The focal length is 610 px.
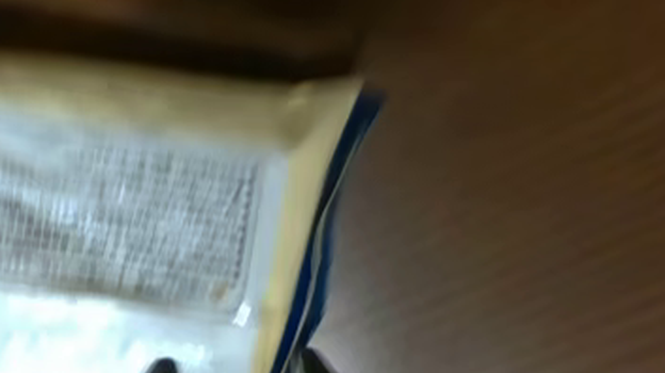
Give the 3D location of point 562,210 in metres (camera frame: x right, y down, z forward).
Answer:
(0.062, 0.006, 0.182)

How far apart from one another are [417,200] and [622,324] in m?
0.07

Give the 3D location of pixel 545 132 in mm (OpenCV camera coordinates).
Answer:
(56, -14, 176)

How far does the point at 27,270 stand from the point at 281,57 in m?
0.09

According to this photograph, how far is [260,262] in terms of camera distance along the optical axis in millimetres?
162

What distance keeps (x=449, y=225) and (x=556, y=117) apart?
0.04m

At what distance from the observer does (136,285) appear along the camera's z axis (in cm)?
15.8

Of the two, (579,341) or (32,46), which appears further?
(579,341)

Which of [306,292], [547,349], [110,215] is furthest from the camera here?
[547,349]

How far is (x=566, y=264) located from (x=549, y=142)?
36mm

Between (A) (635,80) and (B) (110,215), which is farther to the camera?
(A) (635,80)

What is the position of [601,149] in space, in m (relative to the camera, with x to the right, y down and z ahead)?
(0.071, -0.010, 0.179)

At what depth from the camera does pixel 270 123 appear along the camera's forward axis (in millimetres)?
158

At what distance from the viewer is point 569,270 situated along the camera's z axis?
0.19 meters

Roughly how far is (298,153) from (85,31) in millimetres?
66

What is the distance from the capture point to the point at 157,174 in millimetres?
152

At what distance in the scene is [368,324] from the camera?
0.614 feet

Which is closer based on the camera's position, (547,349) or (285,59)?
(285,59)

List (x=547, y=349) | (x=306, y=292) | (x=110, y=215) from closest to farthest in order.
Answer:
(x=110, y=215)
(x=306, y=292)
(x=547, y=349)

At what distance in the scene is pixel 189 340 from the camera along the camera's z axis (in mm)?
164

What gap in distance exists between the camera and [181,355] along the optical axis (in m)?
0.17

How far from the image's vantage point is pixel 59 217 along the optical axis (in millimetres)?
150

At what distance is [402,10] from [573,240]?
3.17 inches
